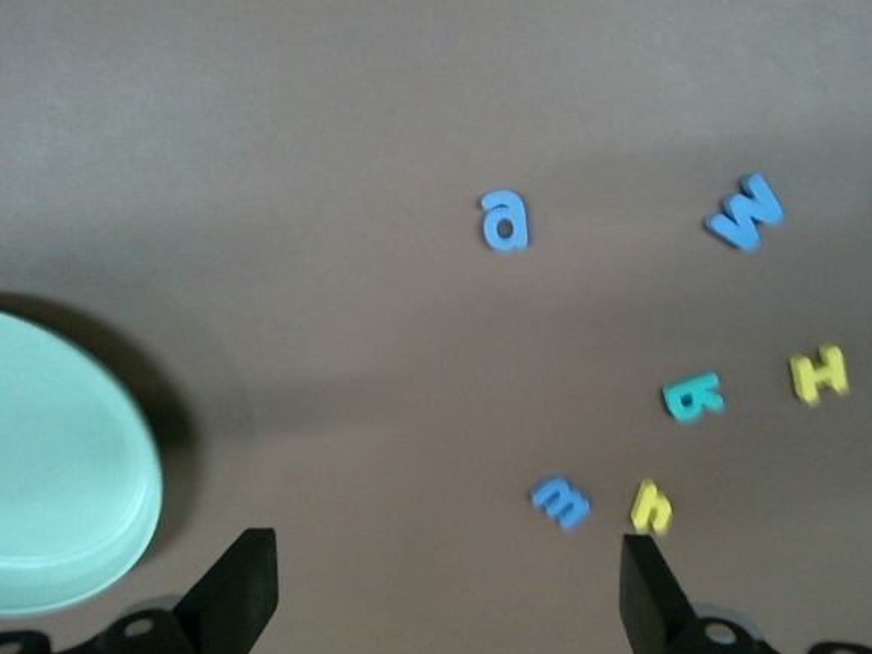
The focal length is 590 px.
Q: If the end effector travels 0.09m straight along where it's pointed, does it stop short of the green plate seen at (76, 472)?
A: yes
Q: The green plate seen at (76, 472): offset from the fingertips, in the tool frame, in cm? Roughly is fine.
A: The gripper should go 24cm left, 4cm down and 19cm forward.
